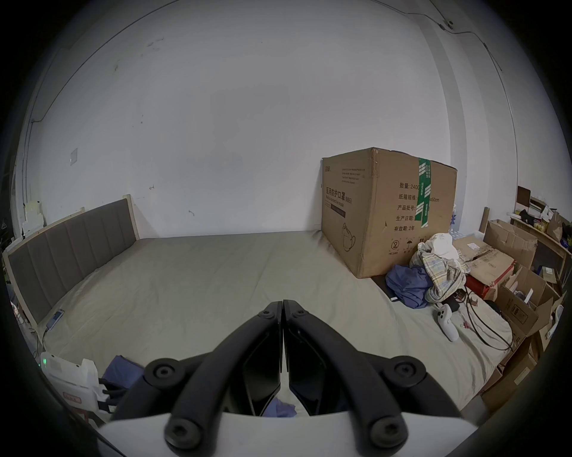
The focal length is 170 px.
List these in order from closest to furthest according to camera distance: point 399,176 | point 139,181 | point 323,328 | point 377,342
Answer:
point 323,328, point 377,342, point 399,176, point 139,181

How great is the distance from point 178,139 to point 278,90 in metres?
0.757

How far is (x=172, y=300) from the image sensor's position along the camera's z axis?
48.9 cm

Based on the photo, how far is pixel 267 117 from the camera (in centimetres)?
93.8

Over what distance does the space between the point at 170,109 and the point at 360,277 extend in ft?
5.146

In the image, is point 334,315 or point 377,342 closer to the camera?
point 377,342

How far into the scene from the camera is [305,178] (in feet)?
3.588

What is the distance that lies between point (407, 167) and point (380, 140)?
2.418 ft

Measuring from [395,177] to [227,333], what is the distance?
2.389 feet

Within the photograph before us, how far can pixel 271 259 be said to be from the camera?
79.9 centimetres

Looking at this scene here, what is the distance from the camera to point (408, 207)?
0.538m

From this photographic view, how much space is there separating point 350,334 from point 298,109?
1207 millimetres

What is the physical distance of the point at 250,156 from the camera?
1.014 m

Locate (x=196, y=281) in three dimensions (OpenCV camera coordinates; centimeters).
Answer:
(-36.9, 21.6, 61.2)

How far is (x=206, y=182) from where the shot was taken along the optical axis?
3.417 feet

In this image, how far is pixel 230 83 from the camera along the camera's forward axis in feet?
2.703

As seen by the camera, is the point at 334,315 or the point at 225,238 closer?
the point at 334,315

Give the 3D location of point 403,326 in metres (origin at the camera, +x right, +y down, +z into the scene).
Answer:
(0.347, 0.288, 0.368)

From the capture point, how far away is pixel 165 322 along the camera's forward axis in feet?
1.274

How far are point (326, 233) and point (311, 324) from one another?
3.391 feet

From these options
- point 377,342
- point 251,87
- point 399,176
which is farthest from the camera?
point 251,87

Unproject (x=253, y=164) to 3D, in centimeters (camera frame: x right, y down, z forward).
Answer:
(-21.0, -41.8, 103.5)

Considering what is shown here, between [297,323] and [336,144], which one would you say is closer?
[297,323]
